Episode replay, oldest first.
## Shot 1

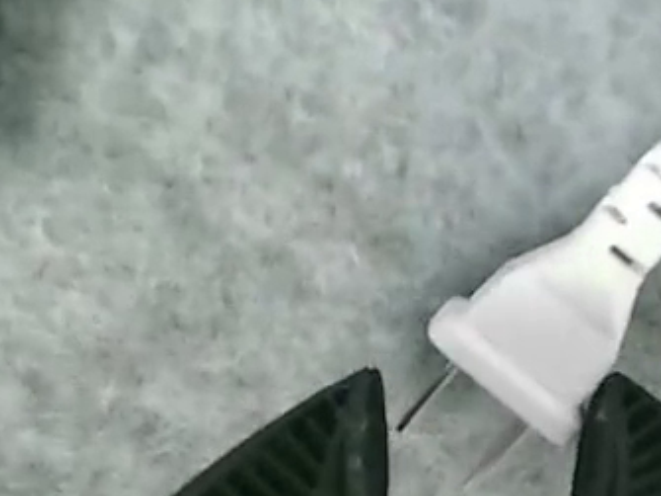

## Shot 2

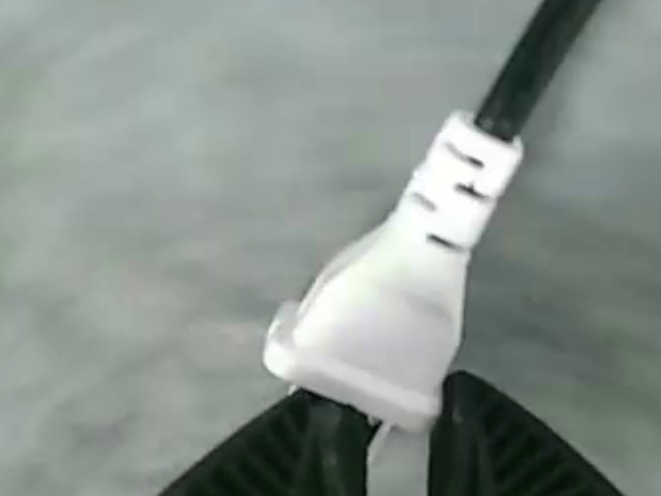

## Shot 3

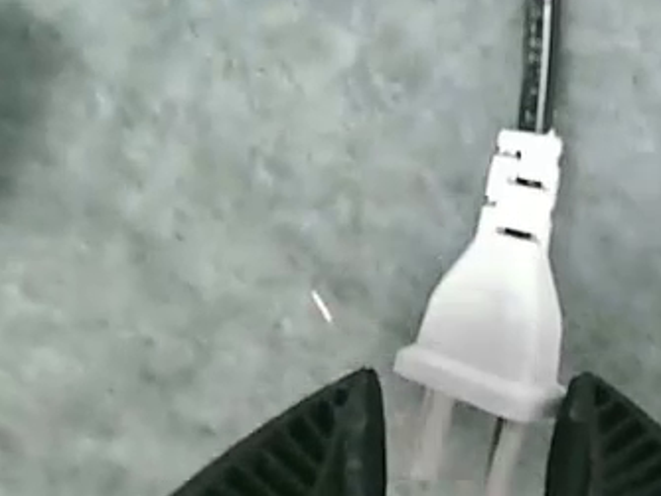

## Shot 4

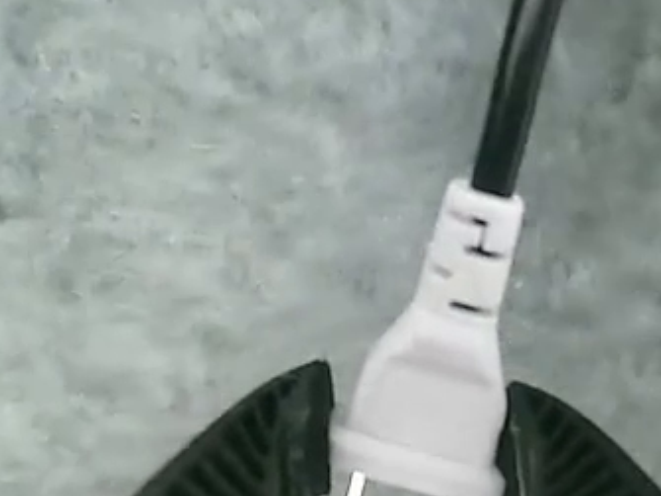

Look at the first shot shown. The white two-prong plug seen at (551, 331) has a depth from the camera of 11.1 cm.
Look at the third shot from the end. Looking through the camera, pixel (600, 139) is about 11.1 cm away.
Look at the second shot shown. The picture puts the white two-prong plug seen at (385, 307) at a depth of 11.1 cm.
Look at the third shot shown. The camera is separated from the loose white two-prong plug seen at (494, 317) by 12.7 cm.
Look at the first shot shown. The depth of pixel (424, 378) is 13.1 cm.
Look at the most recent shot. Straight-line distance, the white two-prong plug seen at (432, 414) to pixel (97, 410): 8.8 cm.
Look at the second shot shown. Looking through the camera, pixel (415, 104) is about 11.2 cm away.
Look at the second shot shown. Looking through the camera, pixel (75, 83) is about 11.7 cm away.
